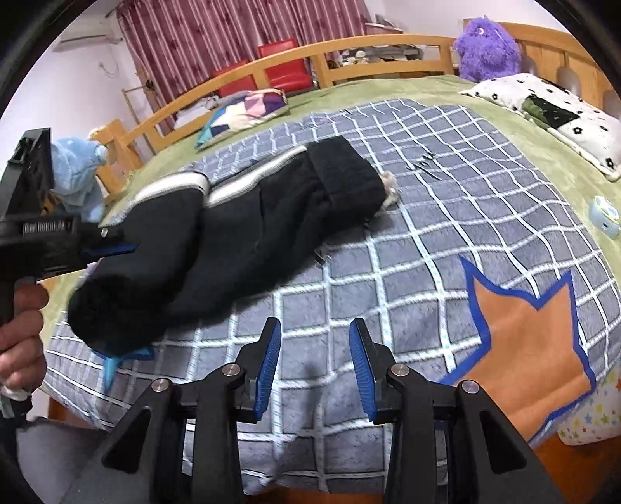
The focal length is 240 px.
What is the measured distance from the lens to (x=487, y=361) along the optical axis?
11.3 cm

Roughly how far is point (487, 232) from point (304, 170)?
7.48 inches

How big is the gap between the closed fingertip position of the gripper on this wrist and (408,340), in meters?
0.06

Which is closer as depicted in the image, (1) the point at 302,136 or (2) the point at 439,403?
(2) the point at 439,403

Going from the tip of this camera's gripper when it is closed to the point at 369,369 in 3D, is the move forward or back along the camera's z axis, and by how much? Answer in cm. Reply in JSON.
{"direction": "back", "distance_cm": 5.0}

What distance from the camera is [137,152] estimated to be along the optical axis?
40.05 inches

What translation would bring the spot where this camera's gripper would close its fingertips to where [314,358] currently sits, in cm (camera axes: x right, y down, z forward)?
(-0.2, 2.7, 2.5)

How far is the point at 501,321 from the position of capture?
125 millimetres

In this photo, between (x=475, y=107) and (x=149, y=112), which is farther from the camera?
(x=149, y=112)

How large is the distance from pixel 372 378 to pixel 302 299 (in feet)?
0.39

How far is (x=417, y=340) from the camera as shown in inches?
5.39

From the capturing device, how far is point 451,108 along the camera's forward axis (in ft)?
1.07

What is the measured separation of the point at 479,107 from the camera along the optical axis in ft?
1.50

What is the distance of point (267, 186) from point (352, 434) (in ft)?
0.89

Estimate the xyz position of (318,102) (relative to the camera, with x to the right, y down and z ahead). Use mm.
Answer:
(13, -578, 716)

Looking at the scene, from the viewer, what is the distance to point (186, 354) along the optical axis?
0.18 m

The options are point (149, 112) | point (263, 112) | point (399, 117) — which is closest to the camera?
point (399, 117)

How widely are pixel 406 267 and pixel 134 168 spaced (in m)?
1.50

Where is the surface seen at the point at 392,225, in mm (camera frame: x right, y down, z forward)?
(74, -37, 219)

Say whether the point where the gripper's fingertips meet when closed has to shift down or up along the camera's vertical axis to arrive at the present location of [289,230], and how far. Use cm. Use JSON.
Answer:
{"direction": "up", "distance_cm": 6.4}

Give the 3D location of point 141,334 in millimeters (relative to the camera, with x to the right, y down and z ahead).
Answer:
(-169, 68, 181)

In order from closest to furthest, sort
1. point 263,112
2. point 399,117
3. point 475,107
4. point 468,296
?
1. point 468,296
2. point 399,117
3. point 475,107
4. point 263,112

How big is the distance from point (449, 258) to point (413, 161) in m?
0.19

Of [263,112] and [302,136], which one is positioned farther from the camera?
[263,112]

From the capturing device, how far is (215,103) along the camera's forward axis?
1632 millimetres

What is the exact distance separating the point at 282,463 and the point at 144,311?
0.18 meters

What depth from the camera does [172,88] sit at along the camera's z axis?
1.65 metres
